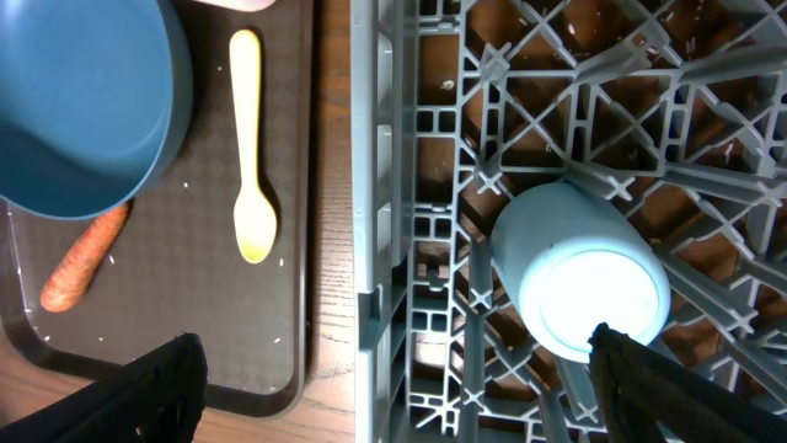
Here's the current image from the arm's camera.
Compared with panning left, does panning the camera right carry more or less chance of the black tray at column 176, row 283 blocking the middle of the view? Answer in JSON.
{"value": "less"}

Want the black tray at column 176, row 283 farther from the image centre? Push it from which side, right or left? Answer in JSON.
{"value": "right"}

